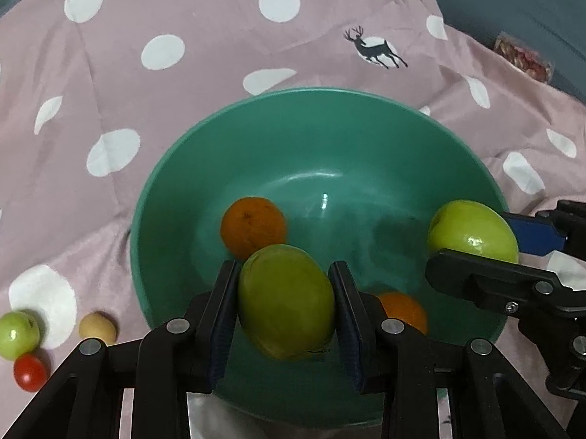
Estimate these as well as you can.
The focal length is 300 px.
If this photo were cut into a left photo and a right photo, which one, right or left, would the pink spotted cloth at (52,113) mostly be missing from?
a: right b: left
a
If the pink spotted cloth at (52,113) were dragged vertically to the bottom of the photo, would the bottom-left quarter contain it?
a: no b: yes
b
